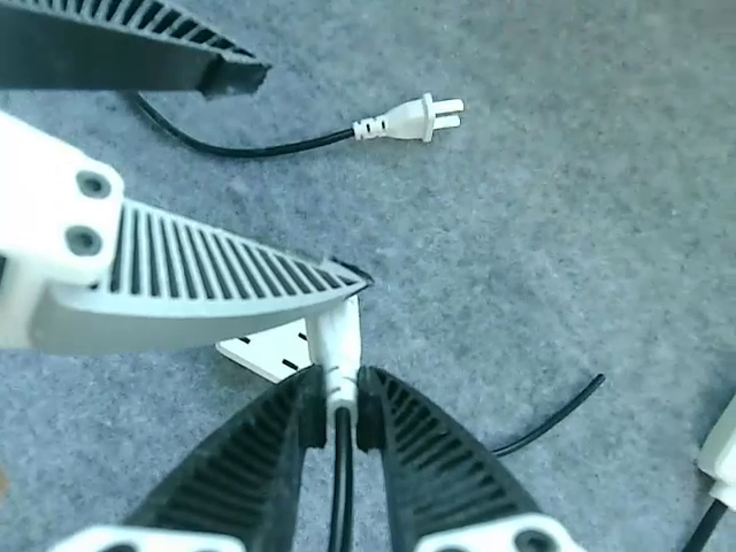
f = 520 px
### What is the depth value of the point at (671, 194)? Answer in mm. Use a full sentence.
Seen from the camera, the point at (671, 194) lies at a depth of 259 millimeters.

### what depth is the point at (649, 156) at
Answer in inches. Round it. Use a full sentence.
Along the camera's viewing axis, the point at (649, 156) is 10 inches out.

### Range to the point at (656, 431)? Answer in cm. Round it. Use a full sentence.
The distance from the camera to the point at (656, 431) is 23 centimeters.

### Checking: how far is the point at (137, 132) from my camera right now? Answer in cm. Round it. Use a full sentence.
Relative to the camera, the point at (137, 132) sits at a depth of 24 centimeters.

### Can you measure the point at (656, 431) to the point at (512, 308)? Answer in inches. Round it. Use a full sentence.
Measured in 3D, the distance from the point at (656, 431) to the point at (512, 308) is 3 inches.

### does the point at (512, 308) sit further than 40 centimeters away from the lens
nope

